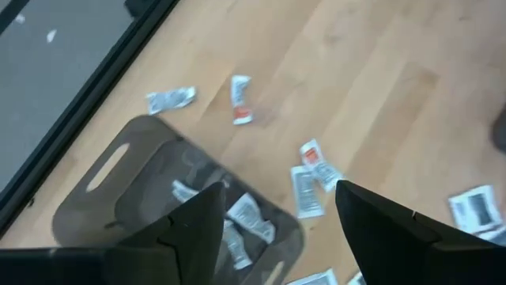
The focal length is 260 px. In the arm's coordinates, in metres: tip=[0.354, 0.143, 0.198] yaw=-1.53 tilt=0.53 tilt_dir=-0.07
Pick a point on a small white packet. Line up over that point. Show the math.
Small white packet: at (243, 213)
Spot straight below the gripper: (254, 191)
Gap right in the picture ~ -0.014 m
Gap up in the picture ~ -0.025 m
Picture right, in the arm's axes = (cos(yaw), sin(yaw)) = (cos(-1.53), sin(-1.53)) = (0.041, -0.999)
Picture up, in the arm's axes = (-sin(yaw), cos(yaw)) = (0.999, 0.041)
Move = gap right * picture right + gap up * picture up = -0.014 * (0.041, -0.999) + (-0.025) * (0.999, 0.041) = (-0.026, 0.013) m
Goal = tip + move = (0.354, 0.143) + (-0.026, 0.013) = (0.328, 0.156) m
Length of the move = sqrt((-0.026)**2 + 0.013**2) = 0.029 m
Lined up already (within 0.02 m)? 0.029 >= 0.02, so no
